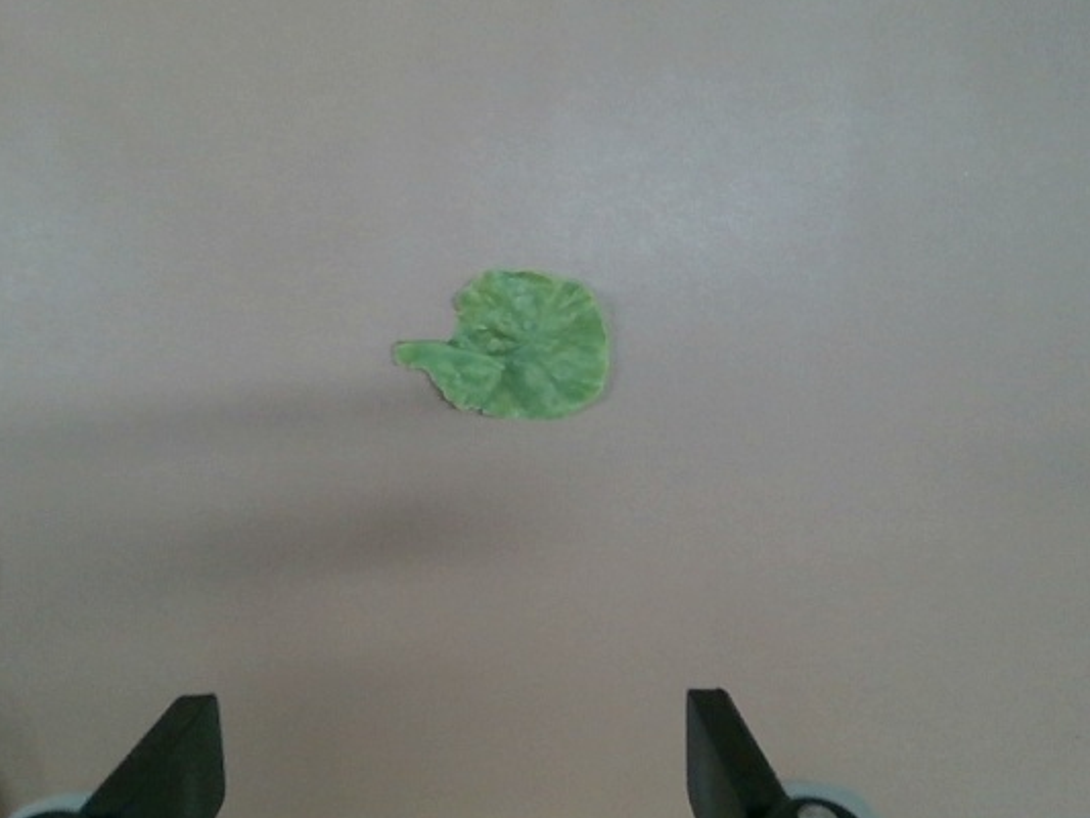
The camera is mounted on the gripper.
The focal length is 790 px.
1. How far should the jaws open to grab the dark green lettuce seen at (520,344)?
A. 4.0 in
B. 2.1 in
A. 4.0 in
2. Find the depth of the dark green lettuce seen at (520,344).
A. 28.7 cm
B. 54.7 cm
B. 54.7 cm
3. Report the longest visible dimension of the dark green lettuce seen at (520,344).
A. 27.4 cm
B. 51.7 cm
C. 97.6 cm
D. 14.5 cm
D. 14.5 cm
